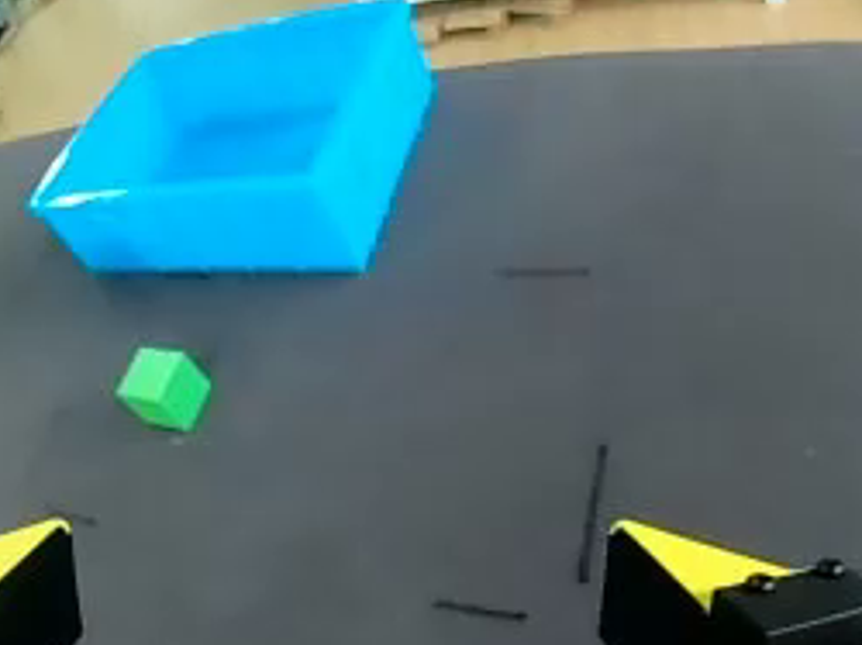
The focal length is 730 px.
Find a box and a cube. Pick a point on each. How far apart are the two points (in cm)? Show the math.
Box: at (205, 219), depth ≈ 38.9 cm
Cube: at (163, 388), depth ≈ 35.1 cm
Difference in the image plane ≈ 8.8 cm
Depth difference = 38.9 − 35.1 = 3.8 cm
Straight-line distance = √(difference in the image plane² + depth difference²) = √(8.8² + 3.8²) = 9.6 cm
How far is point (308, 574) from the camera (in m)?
0.287
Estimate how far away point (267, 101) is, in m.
0.518
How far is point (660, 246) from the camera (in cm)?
32.7
